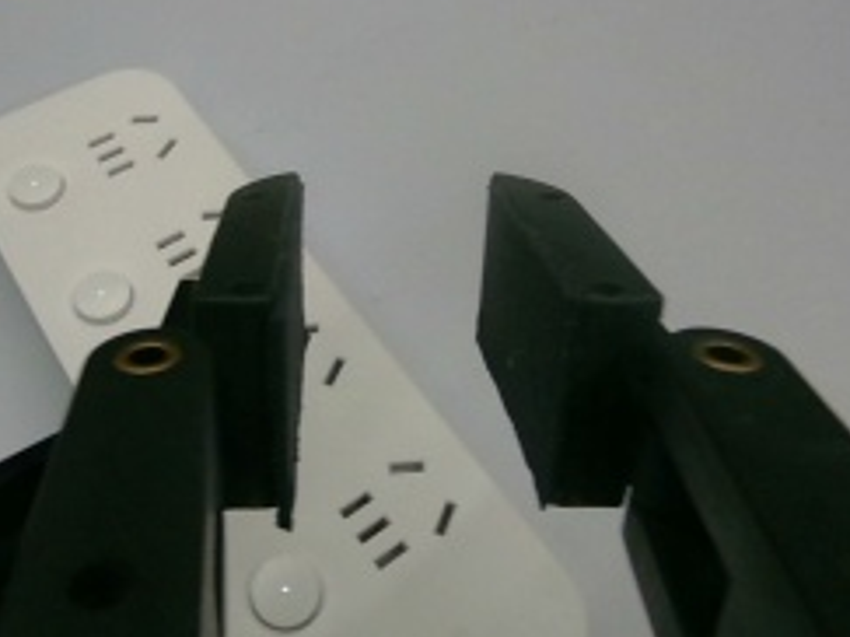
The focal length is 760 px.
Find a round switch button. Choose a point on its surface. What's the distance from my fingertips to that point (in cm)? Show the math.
Where the fingertips would meet: pixel (410, 286), depth ~ 11.2 cm
Round switch button: pixel (288, 579), depth ~ 15.4 cm
Ahead = object depth - fingertip depth = 15.4 - 11.2 = 4.2 cm
Right of the fingertips ~ -2.1 cm
Down from the fingertips ~ 6.0 cm
Total distance = sqrt(ahead**2 + right**2 + down**2) = sqrt(4.2**2 + (-2.1)**2 + 6.0**2) = 7.6 cm
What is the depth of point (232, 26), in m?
0.297
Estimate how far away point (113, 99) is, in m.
0.227
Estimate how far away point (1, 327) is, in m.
0.221
